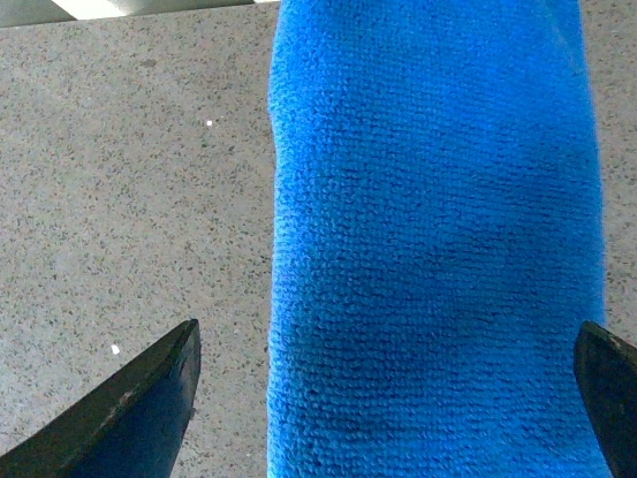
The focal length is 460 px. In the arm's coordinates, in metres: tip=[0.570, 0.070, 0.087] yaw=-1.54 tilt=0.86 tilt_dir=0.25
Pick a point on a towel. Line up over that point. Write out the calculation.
Towel: pixel (439, 265)
Where the gripper would land: (385, 343)
Gap right in the image ≈ 0.013 m
Gap up in the image ≈ 0.021 m
Image right, in the arm's axes = (cos(yaw), sin(yaw)) = (cos(-1.54), sin(-1.54)) = (0.031, -1.000)
Image up, in the arm's axes = (-sin(yaw), cos(yaw)) = (1.000, 0.031)
Move = gap right × image right + gap up × image up = 0.013 × (0.031, -1.000) + 0.021 × (1.000, 0.031) = (0.021, -0.012) m
New position = tip + move = (0.570, 0.070) + (0.021, -0.012) = (0.591, 0.058) m
Length of the move = √(0.021² + (-0.012)²) = 0.024 m
Lined up already (within 0.02 m)? 0.024 ≥ 0.02, so no
